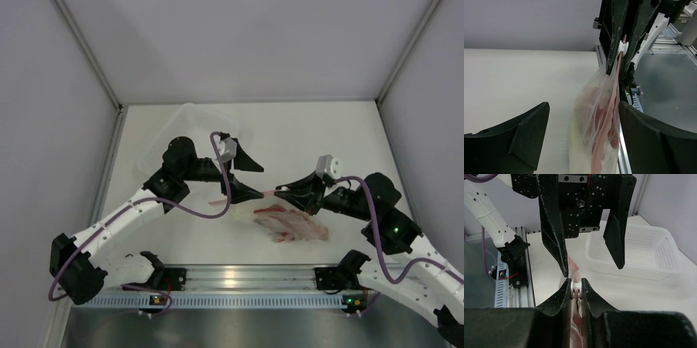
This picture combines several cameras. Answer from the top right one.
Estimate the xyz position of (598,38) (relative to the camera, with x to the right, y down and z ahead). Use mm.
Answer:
(82, -255, 740)

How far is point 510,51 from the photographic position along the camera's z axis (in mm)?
693

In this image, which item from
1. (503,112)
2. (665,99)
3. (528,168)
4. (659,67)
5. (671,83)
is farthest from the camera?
(659,67)

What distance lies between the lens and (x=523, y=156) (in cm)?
8.9

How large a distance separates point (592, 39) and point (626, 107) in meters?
0.674

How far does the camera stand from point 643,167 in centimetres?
8.7

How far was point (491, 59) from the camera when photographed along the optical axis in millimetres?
644

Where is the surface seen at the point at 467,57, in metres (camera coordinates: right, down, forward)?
(-0.520, -0.134, 0.638)

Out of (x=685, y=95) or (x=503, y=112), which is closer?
(x=503, y=112)

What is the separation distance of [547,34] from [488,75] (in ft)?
1.069

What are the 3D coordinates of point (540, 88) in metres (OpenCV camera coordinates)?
(-0.166, 0.006, 0.556)

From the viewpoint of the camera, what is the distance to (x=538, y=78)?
59.2cm

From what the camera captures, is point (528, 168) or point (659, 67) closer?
point (528, 168)

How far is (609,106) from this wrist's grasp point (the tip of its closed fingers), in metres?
0.028

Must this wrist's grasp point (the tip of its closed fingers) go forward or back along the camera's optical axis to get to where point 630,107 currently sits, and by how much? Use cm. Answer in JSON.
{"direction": "back", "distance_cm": 2.5}

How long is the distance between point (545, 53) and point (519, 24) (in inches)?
6.71

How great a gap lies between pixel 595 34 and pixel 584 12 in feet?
0.413

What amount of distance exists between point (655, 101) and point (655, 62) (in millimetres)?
264

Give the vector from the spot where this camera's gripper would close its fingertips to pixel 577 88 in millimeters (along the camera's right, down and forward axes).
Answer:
(-19, -15, 425)

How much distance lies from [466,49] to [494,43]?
12.1 cm

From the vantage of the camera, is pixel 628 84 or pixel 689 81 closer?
pixel 628 84

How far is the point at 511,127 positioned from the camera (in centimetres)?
8.1

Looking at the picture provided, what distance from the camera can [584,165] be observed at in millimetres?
391

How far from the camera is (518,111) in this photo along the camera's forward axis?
48.6 centimetres

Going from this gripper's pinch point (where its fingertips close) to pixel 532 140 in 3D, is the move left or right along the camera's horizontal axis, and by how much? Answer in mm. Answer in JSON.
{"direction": "left", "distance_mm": 37}

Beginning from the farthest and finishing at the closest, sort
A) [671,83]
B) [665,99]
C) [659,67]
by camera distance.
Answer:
[659,67] → [671,83] → [665,99]

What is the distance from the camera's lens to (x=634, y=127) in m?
0.102
